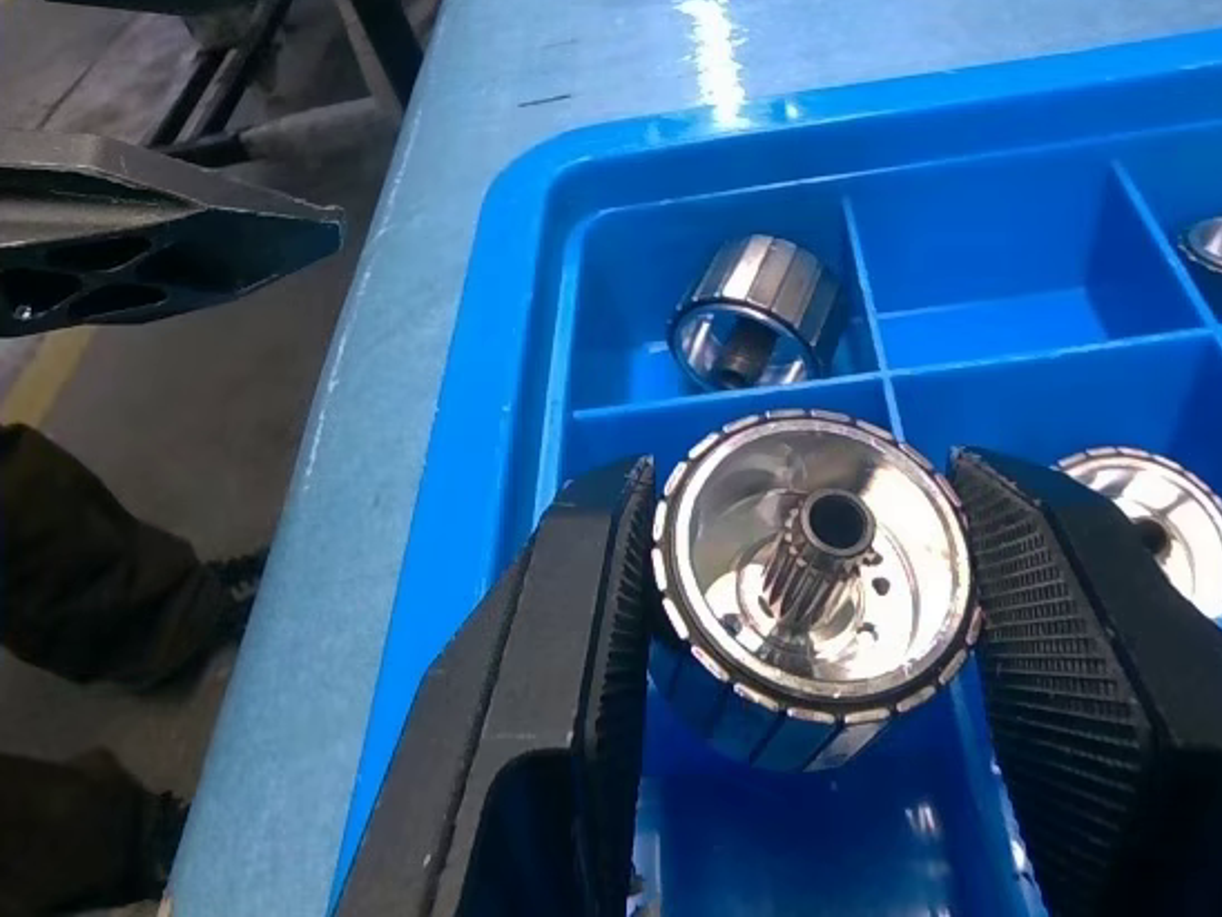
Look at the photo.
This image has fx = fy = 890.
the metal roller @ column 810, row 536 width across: 3.2 centimetres
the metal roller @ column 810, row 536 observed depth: 8.5 centimetres
